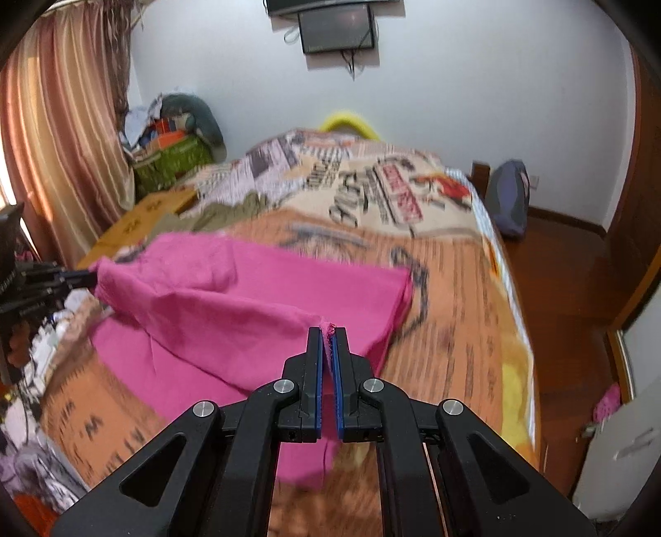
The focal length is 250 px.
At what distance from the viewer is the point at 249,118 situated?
1.44m

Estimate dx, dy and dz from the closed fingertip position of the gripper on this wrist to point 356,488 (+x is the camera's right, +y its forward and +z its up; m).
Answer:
(0.023, 0.010, -0.123)

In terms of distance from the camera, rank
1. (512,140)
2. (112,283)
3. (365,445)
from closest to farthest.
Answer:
(365,445) → (112,283) → (512,140)

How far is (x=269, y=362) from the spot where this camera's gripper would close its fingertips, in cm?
3.8

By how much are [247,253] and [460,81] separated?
4.880 ft

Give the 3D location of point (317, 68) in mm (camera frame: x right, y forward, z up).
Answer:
(-37, 1124, 1193)

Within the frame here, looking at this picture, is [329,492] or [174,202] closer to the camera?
[329,492]

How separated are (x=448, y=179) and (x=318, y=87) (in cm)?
115.3

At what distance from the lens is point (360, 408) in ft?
0.22

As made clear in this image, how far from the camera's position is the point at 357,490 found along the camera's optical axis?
0.451 feet

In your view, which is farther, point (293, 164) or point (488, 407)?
point (293, 164)

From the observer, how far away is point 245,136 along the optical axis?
60.63 inches

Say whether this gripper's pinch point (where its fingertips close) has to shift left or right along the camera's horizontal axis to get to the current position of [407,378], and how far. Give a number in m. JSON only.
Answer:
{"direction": "right", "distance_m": 0.079}

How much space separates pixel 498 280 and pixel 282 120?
1.56m

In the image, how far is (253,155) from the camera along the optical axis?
75.6 centimetres

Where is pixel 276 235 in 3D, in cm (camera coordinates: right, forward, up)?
(-7.2, 38.1, 5.9)

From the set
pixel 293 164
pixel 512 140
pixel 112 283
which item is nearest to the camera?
pixel 112 283

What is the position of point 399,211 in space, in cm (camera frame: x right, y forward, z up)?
(14.3, 45.7, 11.8)

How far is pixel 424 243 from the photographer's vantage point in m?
0.37

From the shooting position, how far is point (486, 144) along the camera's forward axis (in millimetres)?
1151

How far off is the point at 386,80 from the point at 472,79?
50.2cm

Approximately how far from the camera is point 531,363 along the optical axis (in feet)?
0.78

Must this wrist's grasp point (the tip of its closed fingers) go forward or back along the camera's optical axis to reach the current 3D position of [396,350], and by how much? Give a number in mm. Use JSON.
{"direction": "forward", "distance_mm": 119}

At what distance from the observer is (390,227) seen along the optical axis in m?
0.42

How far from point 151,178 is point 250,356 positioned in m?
1.84

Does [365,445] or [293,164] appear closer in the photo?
[365,445]

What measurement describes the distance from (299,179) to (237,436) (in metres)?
0.65
